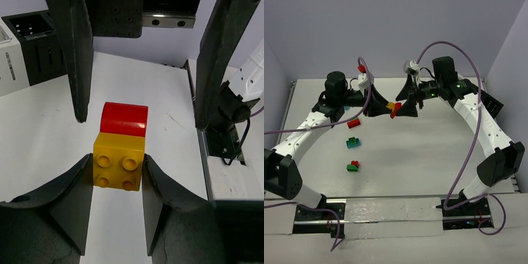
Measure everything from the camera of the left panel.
Input: Depth to the spot at (225, 60), please.
Options: 7.0 cm | 4.0 cm | 21.6 cm | 12.3 cm
Output: 12.3 cm
Input: Pick the nearer of the black bin at (39, 44) and the spot at (204, 46).
Options: the black bin at (39, 44) | the spot at (204, 46)
Output: the spot at (204, 46)
Input: What distance separates the spot at (187, 252) from the camera?
Options: 3.0 cm | 5.3 cm | 1.8 cm | 9.1 cm
Output: 5.3 cm
Input: When you look at this photo, can you tell me which of the two, the spot at (160, 67) or the red brick at (124, 119), is positioned farther away from the camera that took it?
Options: the spot at (160, 67) | the red brick at (124, 119)
Output: the spot at (160, 67)
Input: Which has the larger distance to the camera, the spot at (29, 25) or the yellow brick at (119, 164)?
Options: the spot at (29, 25) | the yellow brick at (119, 164)
Output: the spot at (29, 25)
